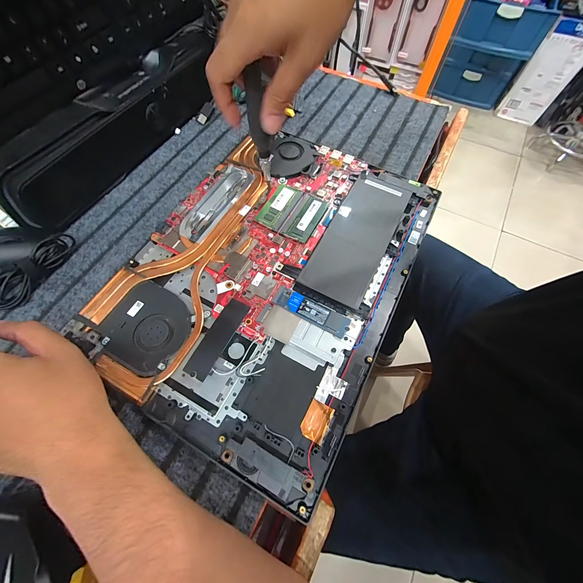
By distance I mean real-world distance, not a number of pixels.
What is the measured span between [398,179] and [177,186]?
306 millimetres

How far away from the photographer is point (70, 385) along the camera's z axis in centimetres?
19.1

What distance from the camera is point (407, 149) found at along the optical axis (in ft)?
1.340

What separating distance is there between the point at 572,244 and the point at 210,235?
5.733 feet

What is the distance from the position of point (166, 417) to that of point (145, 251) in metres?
0.189

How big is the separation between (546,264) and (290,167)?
1522 millimetres

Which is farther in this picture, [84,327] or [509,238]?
[509,238]

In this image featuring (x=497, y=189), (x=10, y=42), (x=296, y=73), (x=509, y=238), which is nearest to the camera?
(x=296, y=73)

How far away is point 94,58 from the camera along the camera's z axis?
0.302 metres

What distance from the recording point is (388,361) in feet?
3.092

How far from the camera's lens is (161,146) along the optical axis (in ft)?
1.318

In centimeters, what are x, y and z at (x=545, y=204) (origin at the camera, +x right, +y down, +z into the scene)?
(136.3, -46.7, 139.9)

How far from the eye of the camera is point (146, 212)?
13.78 inches

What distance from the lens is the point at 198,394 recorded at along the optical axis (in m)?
0.242

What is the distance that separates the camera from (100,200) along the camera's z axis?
359 mm

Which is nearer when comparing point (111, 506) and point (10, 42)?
point (111, 506)

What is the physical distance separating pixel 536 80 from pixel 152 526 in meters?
2.468

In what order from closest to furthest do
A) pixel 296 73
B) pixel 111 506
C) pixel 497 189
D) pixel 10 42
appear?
1. pixel 111 506
2. pixel 296 73
3. pixel 10 42
4. pixel 497 189

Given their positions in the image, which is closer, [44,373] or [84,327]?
[44,373]

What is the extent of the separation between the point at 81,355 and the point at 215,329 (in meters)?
0.108

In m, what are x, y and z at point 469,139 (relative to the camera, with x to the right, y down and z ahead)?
(1.117, -0.953, 1.630)

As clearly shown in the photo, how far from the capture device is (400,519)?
372 millimetres

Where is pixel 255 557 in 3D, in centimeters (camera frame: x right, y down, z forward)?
(-2.5, 18.6, 18.2)
